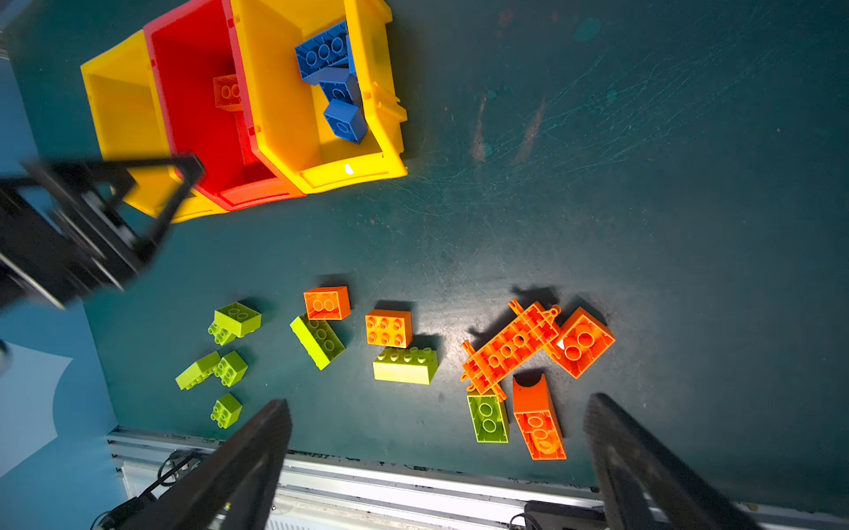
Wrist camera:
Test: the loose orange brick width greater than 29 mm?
yes
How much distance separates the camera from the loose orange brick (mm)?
Somewhere near 325 mm.
